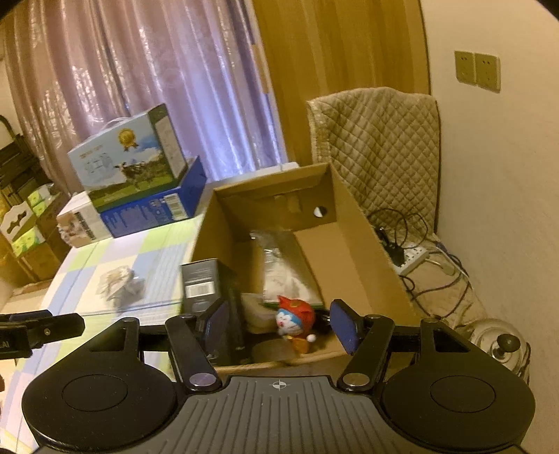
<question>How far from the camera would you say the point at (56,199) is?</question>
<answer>111.5 centimetres</answer>
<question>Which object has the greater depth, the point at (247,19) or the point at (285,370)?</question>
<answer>the point at (247,19)</answer>
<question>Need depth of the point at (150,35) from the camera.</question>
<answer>103.5 centimetres</answer>
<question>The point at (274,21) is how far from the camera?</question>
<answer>51.2 centimetres</answer>
